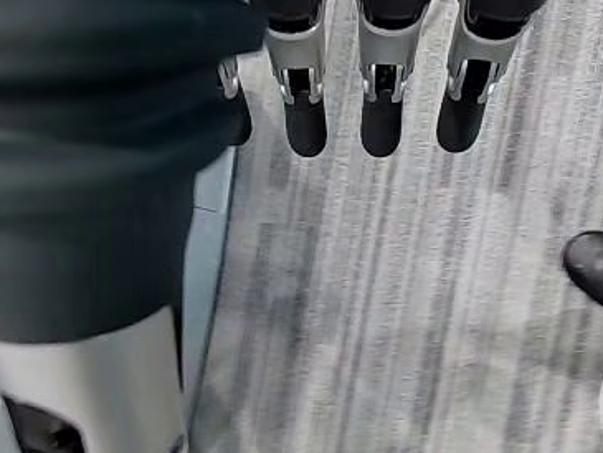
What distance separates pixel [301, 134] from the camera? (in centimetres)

18.5 centimetres

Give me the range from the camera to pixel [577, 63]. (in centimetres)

57.4 centimetres

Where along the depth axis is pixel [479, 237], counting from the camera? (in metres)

0.585 metres

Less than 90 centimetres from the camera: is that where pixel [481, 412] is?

yes

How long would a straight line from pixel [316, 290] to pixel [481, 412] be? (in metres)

0.245 metres

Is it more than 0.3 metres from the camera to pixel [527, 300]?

yes

